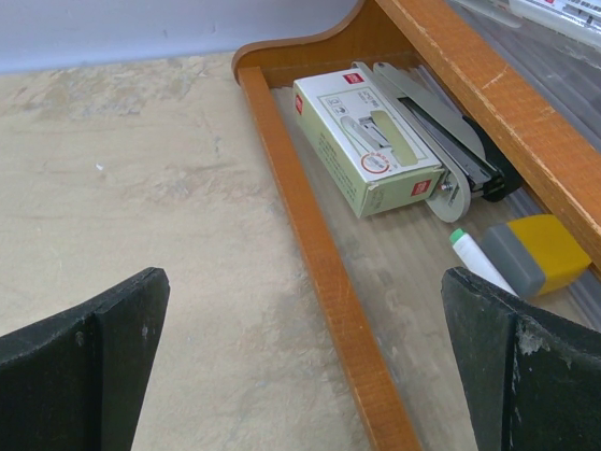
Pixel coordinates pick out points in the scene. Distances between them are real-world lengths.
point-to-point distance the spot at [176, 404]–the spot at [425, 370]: 5 in.
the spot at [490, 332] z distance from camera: 4 in.
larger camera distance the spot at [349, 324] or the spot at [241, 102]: The spot at [241, 102].
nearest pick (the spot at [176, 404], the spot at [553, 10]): The spot at [553, 10].
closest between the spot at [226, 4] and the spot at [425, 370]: The spot at [425, 370].
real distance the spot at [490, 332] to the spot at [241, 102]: 13 in.
